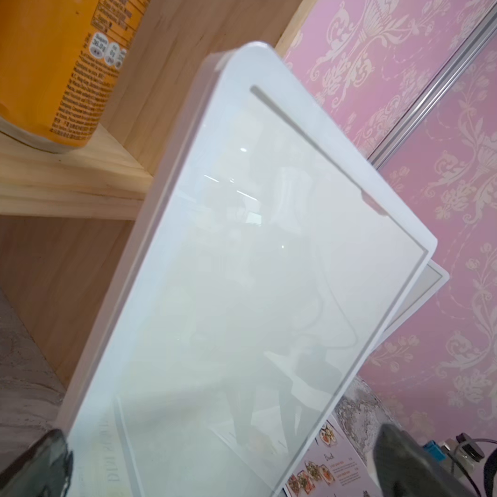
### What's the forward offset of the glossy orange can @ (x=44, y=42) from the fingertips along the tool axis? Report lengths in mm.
93 mm

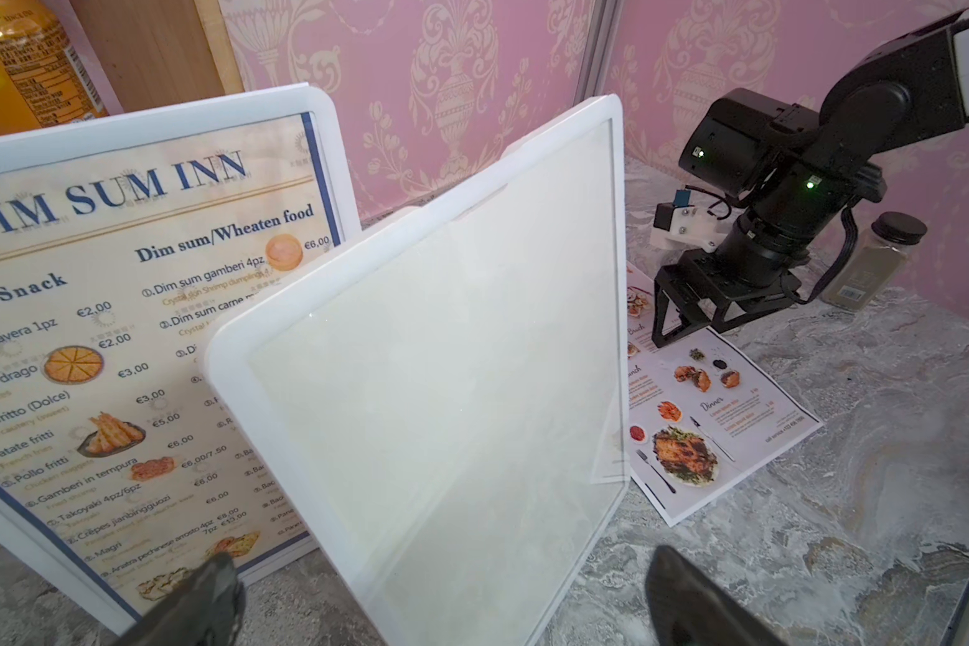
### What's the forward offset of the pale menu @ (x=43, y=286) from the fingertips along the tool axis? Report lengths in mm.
111 mm

